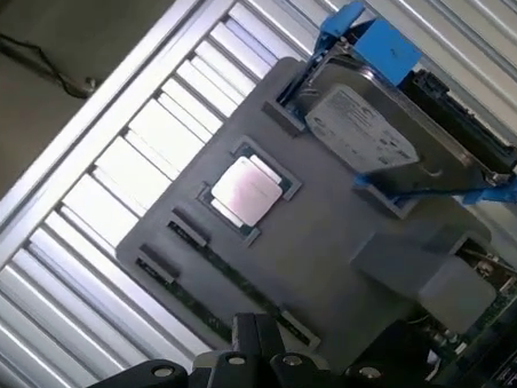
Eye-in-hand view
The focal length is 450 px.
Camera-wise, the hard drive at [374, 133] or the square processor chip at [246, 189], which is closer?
The hard drive
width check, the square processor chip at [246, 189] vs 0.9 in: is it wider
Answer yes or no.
Yes
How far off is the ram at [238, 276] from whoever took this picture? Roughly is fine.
14 in
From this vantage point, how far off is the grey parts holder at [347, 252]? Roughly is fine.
14 in
